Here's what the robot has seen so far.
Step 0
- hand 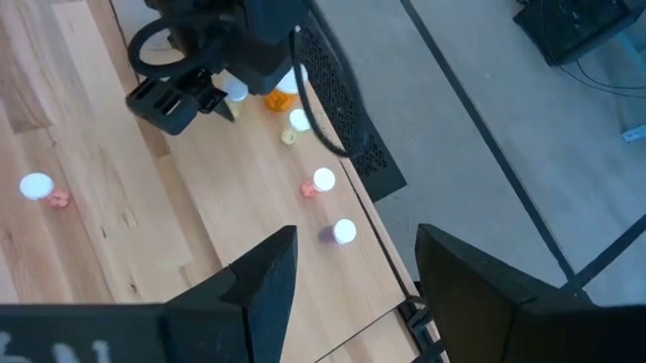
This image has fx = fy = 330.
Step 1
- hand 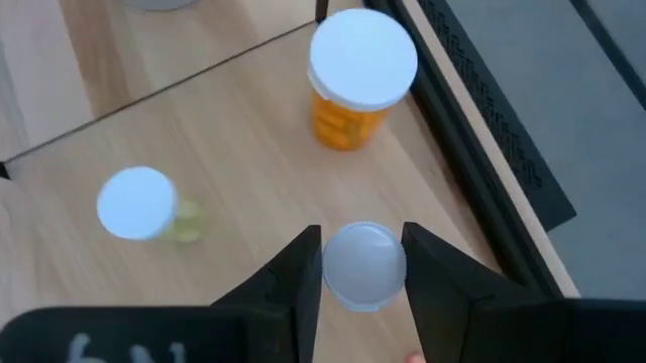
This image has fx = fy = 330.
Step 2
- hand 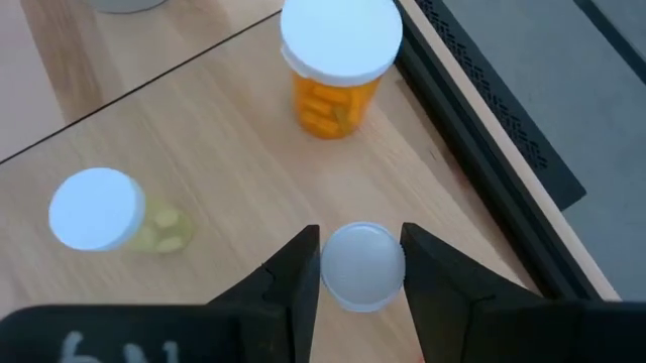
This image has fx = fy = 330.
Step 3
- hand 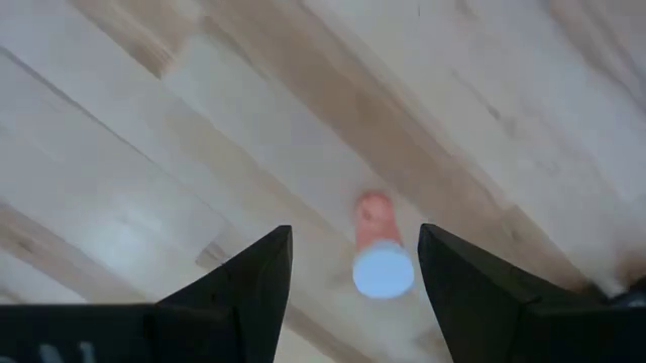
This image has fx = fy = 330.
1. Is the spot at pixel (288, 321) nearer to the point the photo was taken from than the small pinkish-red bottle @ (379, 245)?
no
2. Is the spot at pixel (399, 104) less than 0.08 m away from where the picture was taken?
no
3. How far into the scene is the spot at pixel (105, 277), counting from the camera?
around 0.234 m
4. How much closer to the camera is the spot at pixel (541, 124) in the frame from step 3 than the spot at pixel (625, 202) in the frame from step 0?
1.900 m
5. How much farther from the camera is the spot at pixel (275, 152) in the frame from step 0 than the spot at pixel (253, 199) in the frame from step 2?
0.284 m
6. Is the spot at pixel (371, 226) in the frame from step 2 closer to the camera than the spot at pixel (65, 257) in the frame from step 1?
yes
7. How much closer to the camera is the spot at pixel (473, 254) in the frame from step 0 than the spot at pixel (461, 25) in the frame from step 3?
0.077 m
